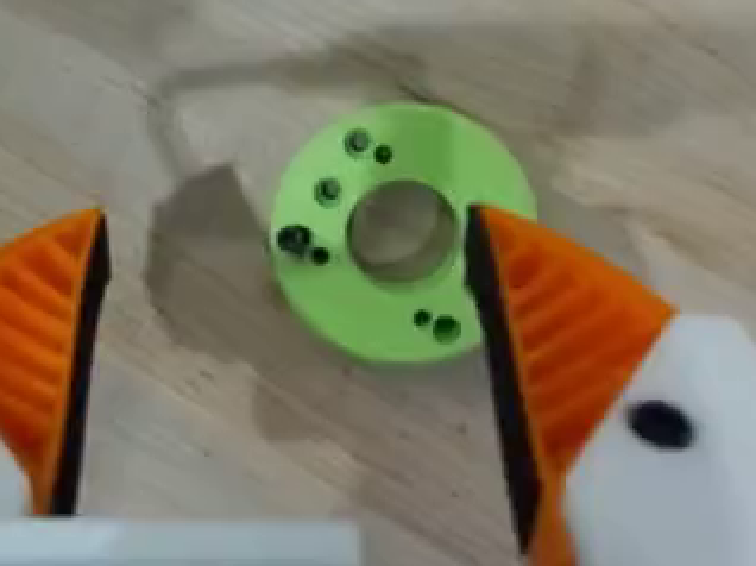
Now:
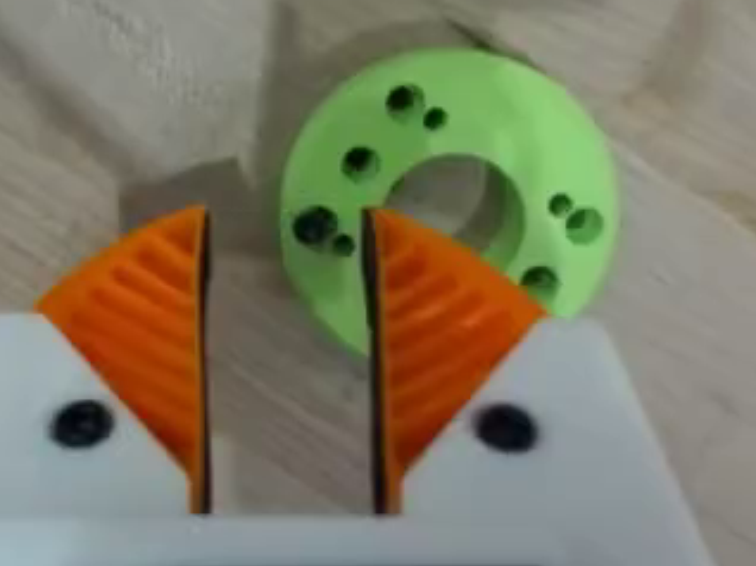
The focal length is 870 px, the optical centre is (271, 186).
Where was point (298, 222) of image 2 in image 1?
[280, 238]
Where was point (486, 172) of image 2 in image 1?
[433, 195]
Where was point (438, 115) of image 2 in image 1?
[385, 151]
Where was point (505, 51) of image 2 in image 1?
[437, 101]
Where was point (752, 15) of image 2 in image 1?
[634, 67]
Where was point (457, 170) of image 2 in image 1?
[408, 193]
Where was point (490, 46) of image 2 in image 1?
[425, 98]
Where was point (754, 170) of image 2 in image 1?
[656, 190]
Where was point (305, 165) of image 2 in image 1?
[287, 193]
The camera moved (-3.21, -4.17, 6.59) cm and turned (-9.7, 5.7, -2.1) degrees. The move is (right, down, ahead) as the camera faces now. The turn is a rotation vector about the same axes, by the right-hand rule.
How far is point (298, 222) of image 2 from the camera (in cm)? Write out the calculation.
In image 1: (280, 238)
Lens distortion: small
Corrected for the turn = (280, 238) rotated by (9.7, -5.7, 2.1) degrees = (194, 89)
Parallax in y = 89 - 222 = -133 px
Pixels from centre = 89 - 186 = -97 px
Depth = (focal length * move down - pixels from centre * move ahead) / parallax = (870 * (-4.17) - (-97) * 6.59) / (-133) = (-3627.9 - (-639.23)) / (-133) = -2988.67 / (-133) = 22.5 cm
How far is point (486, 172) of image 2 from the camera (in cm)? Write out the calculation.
In image 1: (433, 195)
Lens distortion: small
Corrected for the turn = (433, 195) rotated by (9.7, -5.7, 2.1) degrees = (348, 52)
Parallax in x = 348 - 486 = -138 px
Pixels from centre = 348 - 271 = 77 px
Depth = (focal length * move right - pixels from centre * move ahead) / parallax = (870 * (-3.21) - 77 * 6.59) / (-138) = (-2792.7 - 507.43) / (-138) = -3300.13 / (-138) = 23.9 cm
